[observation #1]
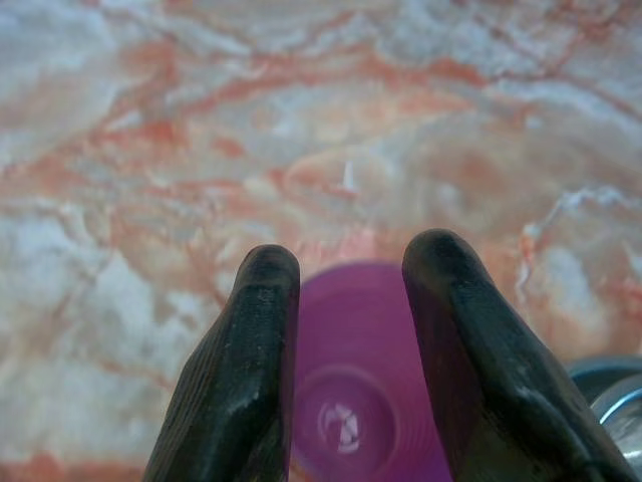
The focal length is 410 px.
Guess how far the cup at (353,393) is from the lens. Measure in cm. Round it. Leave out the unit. 20
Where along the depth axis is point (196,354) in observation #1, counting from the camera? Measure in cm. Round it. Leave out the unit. 7
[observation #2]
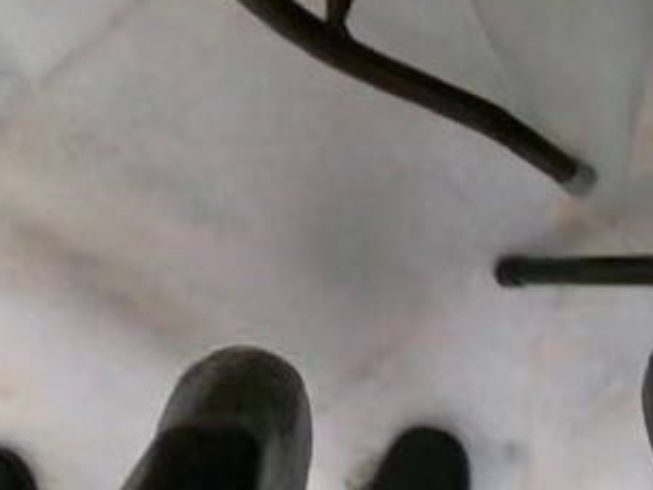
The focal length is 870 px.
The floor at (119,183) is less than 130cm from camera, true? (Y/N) Y
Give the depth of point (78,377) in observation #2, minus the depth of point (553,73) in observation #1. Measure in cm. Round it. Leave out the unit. 20
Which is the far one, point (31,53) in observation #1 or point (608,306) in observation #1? point (31,53) in observation #1
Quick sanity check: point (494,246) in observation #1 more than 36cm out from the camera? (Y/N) N
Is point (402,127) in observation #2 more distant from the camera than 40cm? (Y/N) Y
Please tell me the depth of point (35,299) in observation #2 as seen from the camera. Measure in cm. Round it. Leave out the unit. 66
